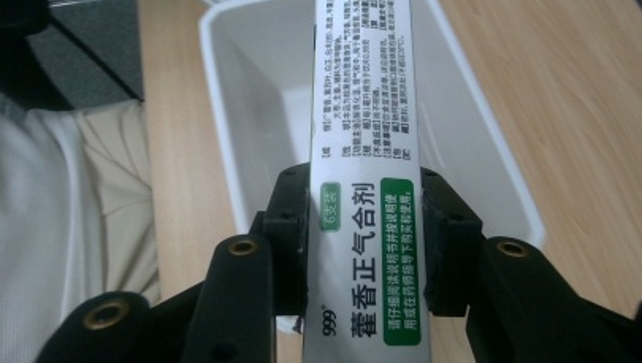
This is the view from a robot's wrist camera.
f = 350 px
The spot at <587, 281> lies at roughly 322 mm from the camera.
In terms of distance to the camera, between the spot at <143, 5> and the spot at <54, 314> the larger belongs to the spot at <143, 5>.
The spot at <587, 281> and the spot at <80, 205> are 503 mm apart.
